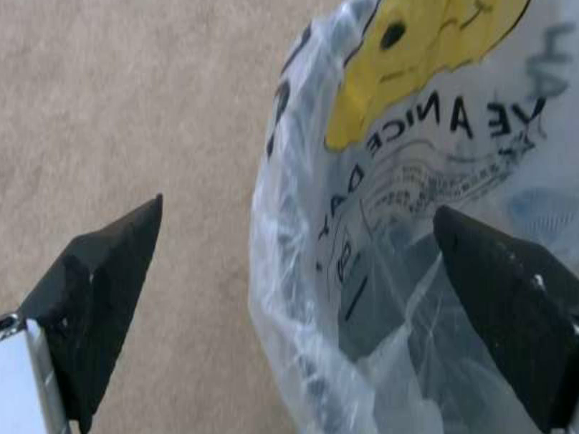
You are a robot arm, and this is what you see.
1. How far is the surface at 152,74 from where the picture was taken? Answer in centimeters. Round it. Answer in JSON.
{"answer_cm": 50}
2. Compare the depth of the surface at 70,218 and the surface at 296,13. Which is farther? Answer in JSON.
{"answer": "surface at 296,13"}
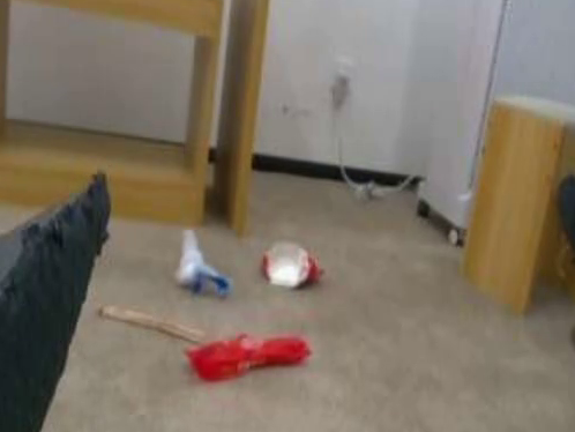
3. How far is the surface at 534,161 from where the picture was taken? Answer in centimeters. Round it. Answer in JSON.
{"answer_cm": 142}
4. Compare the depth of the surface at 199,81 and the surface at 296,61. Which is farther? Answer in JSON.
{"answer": "surface at 296,61"}
